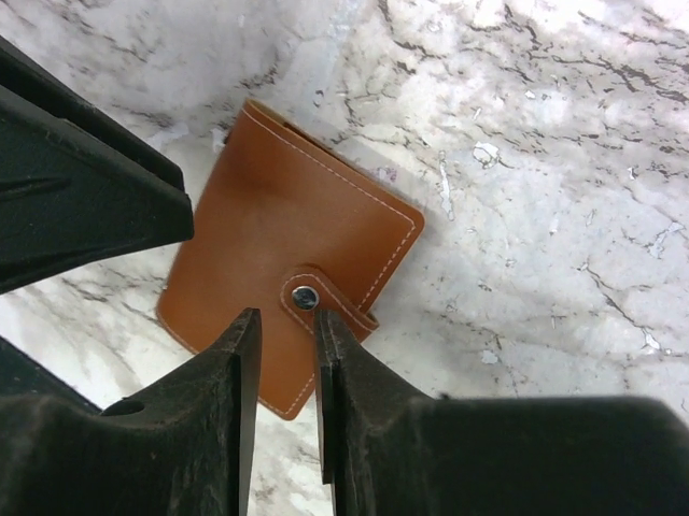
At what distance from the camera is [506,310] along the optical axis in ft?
0.553

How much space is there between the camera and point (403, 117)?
161 millimetres

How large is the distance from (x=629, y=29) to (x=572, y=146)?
0.034m

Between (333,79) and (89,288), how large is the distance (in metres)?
0.164

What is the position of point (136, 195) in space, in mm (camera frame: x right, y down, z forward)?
(-54, -16, 118)

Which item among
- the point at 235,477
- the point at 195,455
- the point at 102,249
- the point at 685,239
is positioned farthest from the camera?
the point at 685,239

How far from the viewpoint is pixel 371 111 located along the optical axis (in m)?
0.163

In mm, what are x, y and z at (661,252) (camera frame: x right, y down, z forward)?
(97, -2, 149)

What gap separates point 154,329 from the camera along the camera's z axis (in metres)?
0.225

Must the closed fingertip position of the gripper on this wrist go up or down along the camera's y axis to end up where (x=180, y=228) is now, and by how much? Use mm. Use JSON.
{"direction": "up", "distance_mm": 28}

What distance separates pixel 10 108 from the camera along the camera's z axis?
9.4 cm

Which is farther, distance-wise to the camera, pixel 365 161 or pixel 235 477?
pixel 365 161

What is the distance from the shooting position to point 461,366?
0.180m

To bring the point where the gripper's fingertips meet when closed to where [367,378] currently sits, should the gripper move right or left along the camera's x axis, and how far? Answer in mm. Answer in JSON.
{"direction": "right", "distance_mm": 22}

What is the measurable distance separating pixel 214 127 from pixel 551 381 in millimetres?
158

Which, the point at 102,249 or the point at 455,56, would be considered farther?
the point at 455,56

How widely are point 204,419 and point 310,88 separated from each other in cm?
13.0

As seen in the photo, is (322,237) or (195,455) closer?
(195,455)

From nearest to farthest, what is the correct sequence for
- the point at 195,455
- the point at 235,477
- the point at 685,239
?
the point at 195,455 < the point at 235,477 < the point at 685,239

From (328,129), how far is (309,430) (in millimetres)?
133

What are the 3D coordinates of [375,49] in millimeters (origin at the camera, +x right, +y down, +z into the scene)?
(10, -70, 157)

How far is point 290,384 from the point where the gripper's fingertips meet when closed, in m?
0.045

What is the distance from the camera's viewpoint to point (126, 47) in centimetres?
18.5

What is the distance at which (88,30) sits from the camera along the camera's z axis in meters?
0.188

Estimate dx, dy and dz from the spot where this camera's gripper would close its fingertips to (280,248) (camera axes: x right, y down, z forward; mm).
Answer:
(-6, -23, 21)

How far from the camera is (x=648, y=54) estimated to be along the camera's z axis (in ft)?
0.446

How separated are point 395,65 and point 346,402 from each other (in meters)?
0.119
